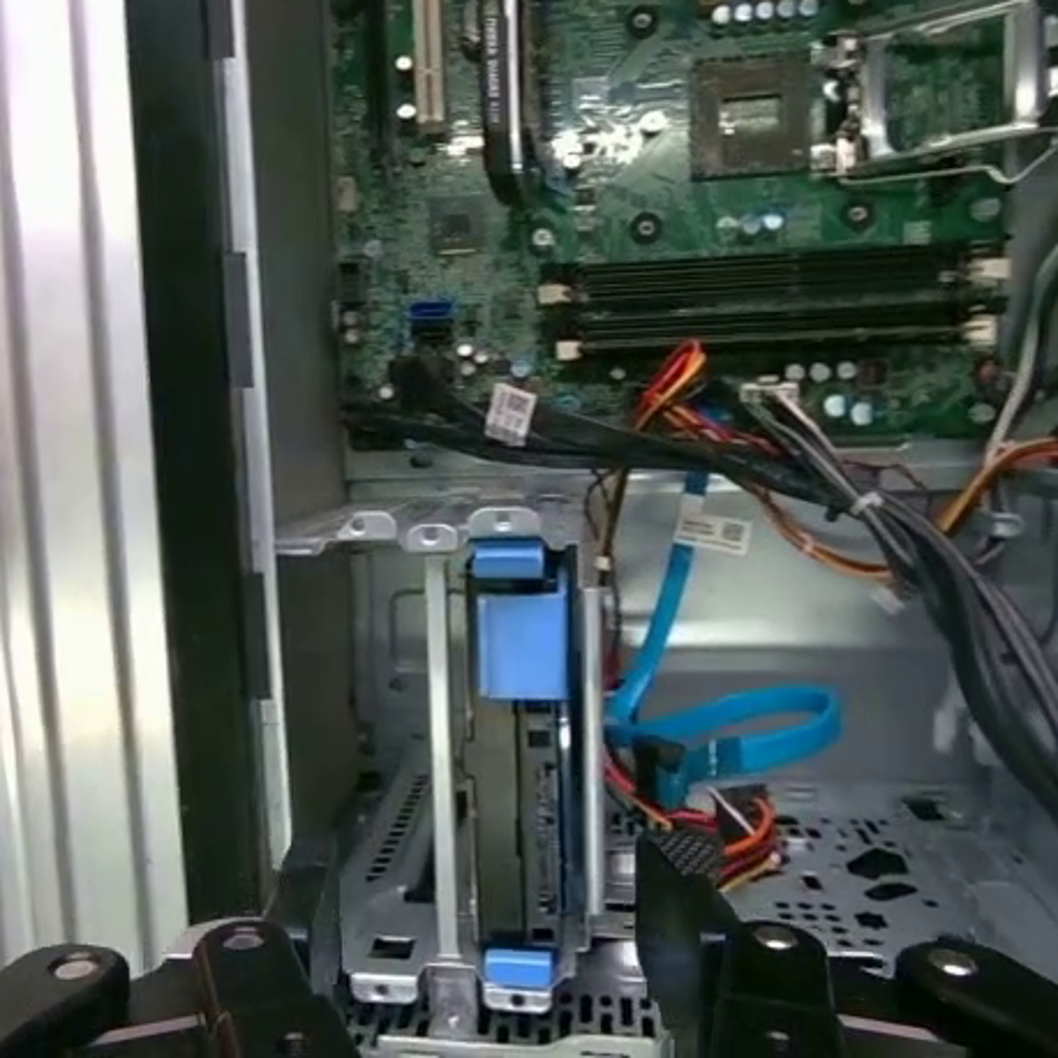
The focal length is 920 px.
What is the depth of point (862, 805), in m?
0.363
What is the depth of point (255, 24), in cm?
23.2
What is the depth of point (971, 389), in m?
0.329
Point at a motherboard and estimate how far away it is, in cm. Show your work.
Position in the image: (594, 158)
Opposite edges: (333, 195), (1006, 195)
Apparent span = 1006 - 333 = 673 px
Real span ≈ 24.4 cm
Distance from the camera = focal length × real span / apparent span = 920 × 24.4 / 673 = 33.4 cm
